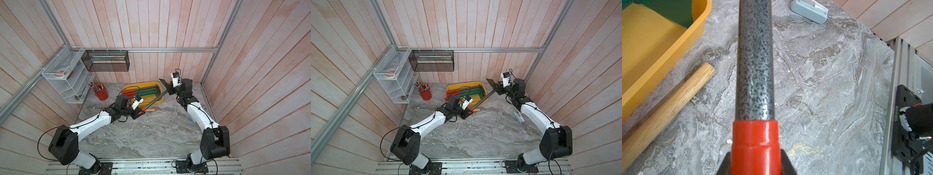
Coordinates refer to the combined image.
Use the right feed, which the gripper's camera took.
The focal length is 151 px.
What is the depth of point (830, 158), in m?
0.271
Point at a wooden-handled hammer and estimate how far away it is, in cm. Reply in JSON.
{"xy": [648, 127], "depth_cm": 19.5}
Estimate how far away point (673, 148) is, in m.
0.210
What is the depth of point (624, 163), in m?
0.177
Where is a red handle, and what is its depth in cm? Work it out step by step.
Position in the image: (756, 152)
Opposite edges: (731, 161), (780, 161)
Apparent size = 780 - 731 = 49 px
Physical size ≈ 2.2 cm
Distance from the camera = focal length · physical size / apparent size = 151 · 2.2 / 49 = 6.8 cm
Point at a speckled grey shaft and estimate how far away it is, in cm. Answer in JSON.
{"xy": [754, 38], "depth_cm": 8.3}
